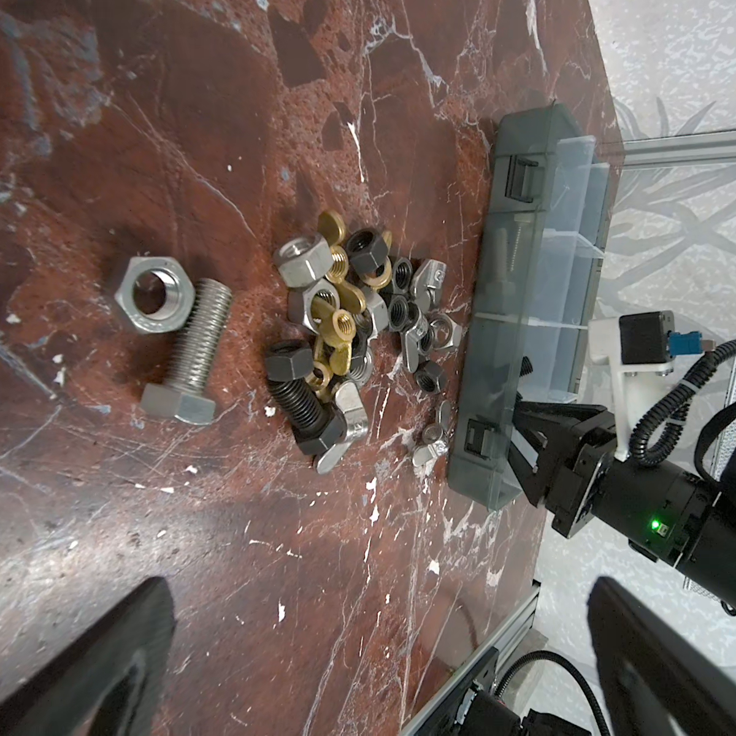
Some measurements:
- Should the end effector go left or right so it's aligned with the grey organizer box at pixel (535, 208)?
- Right.
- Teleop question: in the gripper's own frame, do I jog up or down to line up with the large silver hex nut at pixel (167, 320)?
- Up.
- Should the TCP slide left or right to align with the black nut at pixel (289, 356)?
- Left.
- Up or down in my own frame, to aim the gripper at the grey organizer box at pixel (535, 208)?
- Up.
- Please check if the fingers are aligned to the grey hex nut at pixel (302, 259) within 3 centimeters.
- No.
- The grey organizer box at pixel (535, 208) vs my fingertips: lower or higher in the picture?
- Higher.
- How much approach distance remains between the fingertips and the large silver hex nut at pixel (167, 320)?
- Approx. 7.2 centimeters.
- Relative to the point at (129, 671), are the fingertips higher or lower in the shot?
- Higher.
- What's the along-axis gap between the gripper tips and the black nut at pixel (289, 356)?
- Approx. 10.0 centimeters.
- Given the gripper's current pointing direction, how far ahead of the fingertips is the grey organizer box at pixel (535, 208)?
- Approx. 26.0 centimeters.
